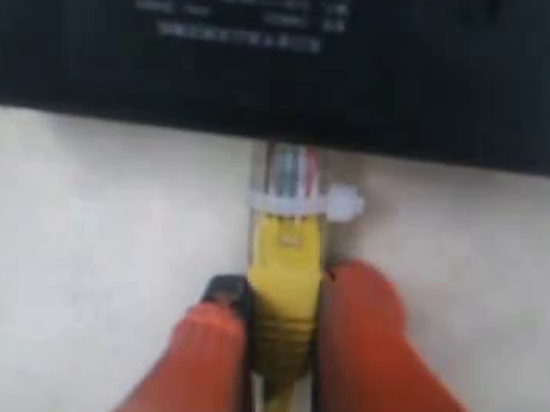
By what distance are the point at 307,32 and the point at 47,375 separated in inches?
3.64

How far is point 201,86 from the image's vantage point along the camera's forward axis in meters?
0.099

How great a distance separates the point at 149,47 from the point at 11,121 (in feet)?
0.153

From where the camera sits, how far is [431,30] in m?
0.094

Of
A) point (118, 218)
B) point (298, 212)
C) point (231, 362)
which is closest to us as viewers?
point (231, 362)

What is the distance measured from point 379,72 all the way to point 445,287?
0.173ft

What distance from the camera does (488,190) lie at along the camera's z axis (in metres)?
0.128

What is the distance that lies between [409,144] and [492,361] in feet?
0.189

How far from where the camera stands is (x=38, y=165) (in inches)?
5.37

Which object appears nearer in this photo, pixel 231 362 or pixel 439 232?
pixel 231 362

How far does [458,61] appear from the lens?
0.095 m

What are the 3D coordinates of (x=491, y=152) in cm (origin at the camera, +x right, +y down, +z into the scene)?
(2.8, -0.7, 10.0)

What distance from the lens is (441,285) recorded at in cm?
13.6

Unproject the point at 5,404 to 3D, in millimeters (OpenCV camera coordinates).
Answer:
(-52, 38, 158)

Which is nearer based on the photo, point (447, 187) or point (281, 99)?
point (281, 99)

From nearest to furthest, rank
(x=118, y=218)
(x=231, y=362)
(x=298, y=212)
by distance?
(x=231, y=362)
(x=298, y=212)
(x=118, y=218)

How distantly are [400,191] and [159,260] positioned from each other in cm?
4.5

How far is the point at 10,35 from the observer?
9.9 centimetres

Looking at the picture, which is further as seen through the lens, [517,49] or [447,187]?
[447,187]

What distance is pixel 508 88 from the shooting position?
9.6 centimetres

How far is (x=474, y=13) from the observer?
9.3cm

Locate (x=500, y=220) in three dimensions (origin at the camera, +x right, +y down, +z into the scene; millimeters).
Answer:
(38, 2, 130)

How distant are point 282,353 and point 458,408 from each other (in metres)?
0.039
